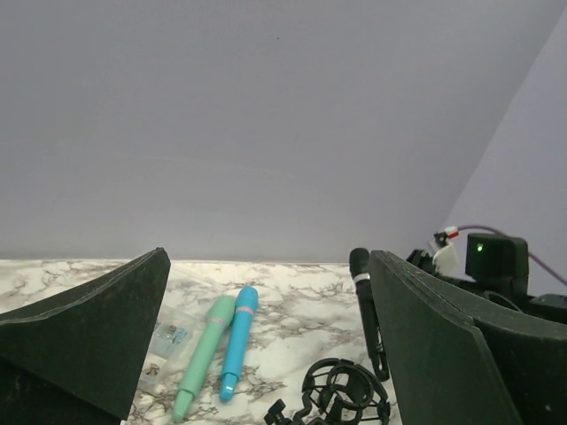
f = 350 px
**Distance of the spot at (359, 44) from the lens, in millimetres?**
It's 656 mm away.

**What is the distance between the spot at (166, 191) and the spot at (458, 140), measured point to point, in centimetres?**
About 70.7 cm apart.

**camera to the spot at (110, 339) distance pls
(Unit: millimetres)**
99 mm, roughly.

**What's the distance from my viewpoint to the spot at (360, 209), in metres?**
Its depth is about 0.885 m.

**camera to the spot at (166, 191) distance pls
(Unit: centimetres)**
It's 69.5 cm away.

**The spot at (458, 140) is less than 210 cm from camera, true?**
Yes.

